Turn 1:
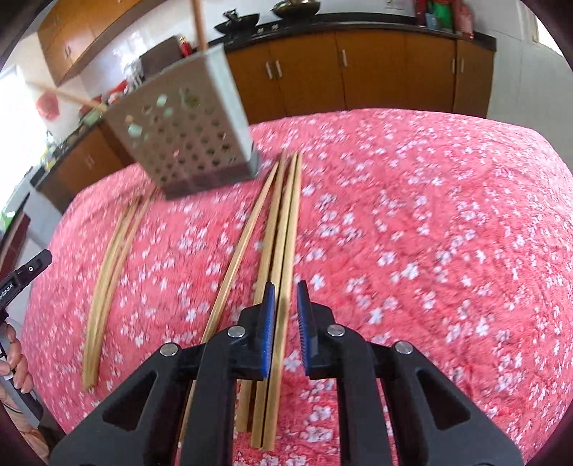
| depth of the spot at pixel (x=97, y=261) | 21.7 centimeters. |
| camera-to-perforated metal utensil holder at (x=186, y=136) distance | 18.2 centimeters. |
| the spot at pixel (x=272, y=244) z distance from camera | 17.1 centimeters. |
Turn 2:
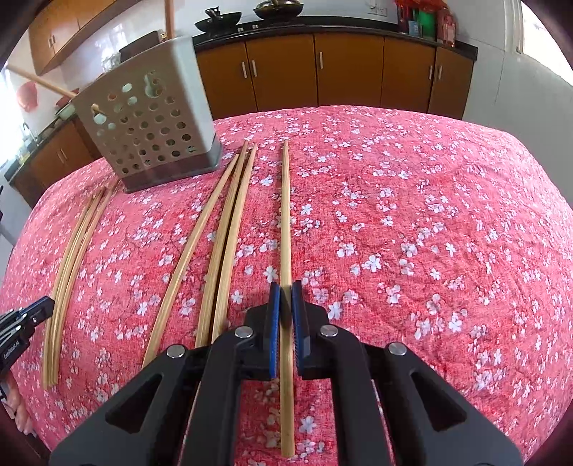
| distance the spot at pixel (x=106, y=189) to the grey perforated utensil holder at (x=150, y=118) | 16.0 centimeters. |
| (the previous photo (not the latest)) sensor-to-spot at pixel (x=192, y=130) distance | 17.8 centimeters. |
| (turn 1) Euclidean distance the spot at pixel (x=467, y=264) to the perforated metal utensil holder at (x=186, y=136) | 26.3 centimeters. |
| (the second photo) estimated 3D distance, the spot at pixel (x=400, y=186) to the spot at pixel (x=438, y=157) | 9.0 centimeters. |
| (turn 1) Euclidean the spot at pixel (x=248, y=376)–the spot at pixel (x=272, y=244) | 11.7 centimeters. |
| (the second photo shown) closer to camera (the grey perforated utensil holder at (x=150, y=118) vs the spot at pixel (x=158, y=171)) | The grey perforated utensil holder at (x=150, y=118). |
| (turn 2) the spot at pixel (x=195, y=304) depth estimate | 12.9 centimeters. |
